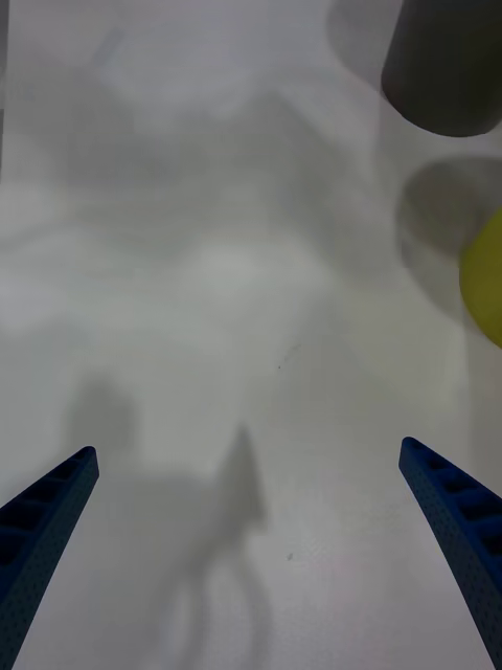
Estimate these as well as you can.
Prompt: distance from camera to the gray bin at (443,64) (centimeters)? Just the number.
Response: 41.9

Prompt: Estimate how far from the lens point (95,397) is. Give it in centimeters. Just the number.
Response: 31.5

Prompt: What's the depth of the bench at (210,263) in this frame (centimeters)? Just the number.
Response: 37.2

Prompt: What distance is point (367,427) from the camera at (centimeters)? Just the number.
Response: 33.5

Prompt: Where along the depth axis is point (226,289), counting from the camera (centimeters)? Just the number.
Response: 36.4

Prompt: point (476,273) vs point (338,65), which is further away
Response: point (338,65)

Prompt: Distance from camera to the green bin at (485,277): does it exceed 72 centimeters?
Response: No

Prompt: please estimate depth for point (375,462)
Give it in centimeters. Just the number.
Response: 32.6

